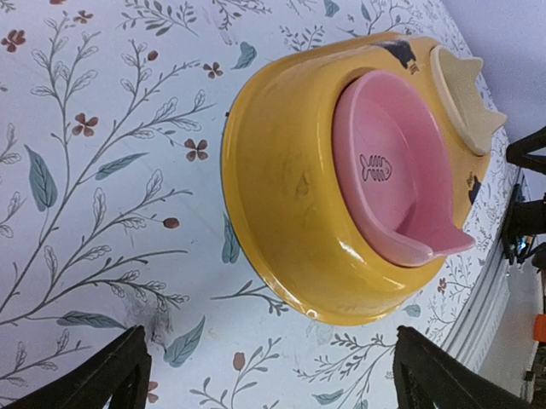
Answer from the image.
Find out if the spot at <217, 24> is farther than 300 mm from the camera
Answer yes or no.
No

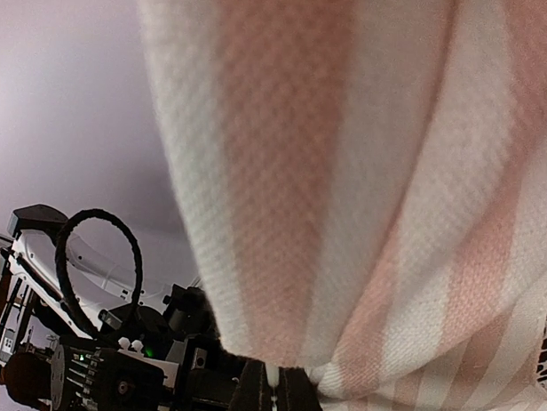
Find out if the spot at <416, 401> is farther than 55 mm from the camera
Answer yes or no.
Yes

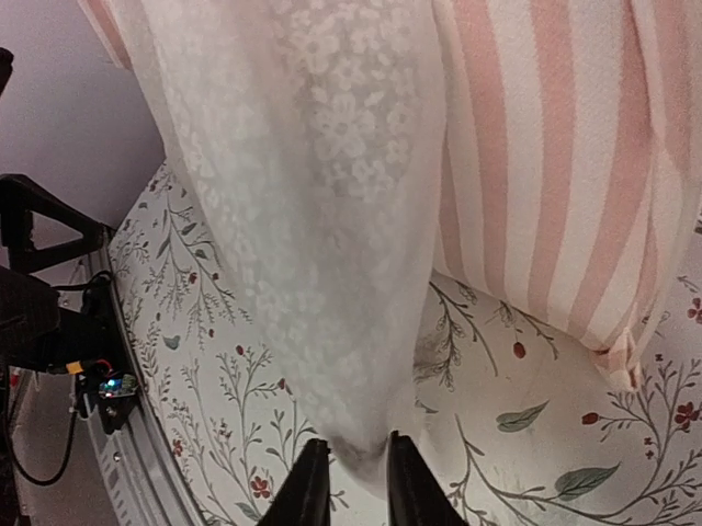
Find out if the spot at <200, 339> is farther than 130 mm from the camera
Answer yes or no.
Yes

